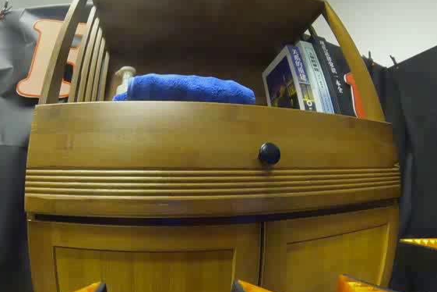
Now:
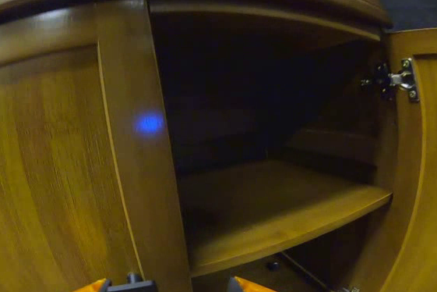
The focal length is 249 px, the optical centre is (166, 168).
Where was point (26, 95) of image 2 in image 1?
[197, 268]
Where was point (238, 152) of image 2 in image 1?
hidden
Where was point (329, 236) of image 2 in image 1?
out of view
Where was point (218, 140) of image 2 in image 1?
hidden
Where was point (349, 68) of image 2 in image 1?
hidden
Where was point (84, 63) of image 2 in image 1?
[228, 257]
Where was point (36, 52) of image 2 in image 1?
[206, 248]
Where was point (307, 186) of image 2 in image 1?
out of view
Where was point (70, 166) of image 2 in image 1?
out of view
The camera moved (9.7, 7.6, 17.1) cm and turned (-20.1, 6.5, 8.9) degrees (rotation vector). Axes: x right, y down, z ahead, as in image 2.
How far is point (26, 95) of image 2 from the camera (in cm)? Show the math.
Same point in image 1: (197, 268)
Lens distortion: too large to triangulate
Depth by eye: about 12.5 cm
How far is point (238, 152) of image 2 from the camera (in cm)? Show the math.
Same point in image 1: hidden, so can't triangulate
Depth by eye: about 47.7 cm
